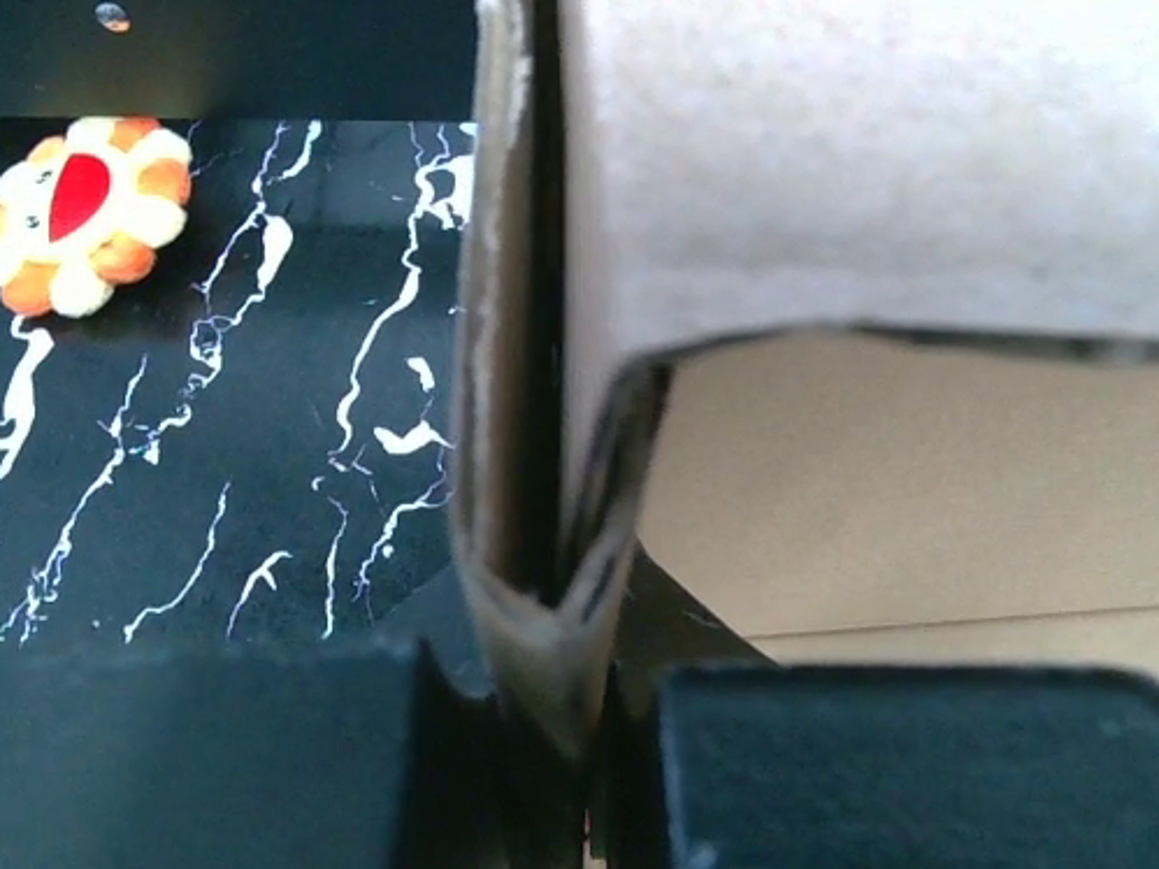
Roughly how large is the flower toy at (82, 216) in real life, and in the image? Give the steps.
Physical size: about 6.6 cm
Endpoints: (1, 298), (169, 130)
Size in the image = sqrt((169 - 1)^2 + (298 - 130)^2) = 238 px
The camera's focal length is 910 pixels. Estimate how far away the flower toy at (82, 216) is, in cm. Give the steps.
Distance = focal length * physical size / size in the image = 910 * 6.6 / 238 = 25.2 cm
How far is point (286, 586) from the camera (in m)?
0.22
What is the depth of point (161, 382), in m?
0.25
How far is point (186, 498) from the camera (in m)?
0.23
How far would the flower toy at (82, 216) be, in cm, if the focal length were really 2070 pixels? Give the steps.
Distance = focal length * physical size / size in the image = 2070 * 6.6 / 238 = 57.4 cm
